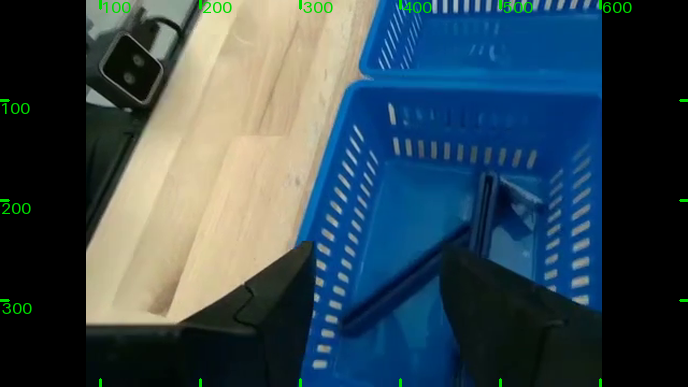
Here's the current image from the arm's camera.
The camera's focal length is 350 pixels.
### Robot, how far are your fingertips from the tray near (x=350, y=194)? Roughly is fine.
About 0.06 meters.

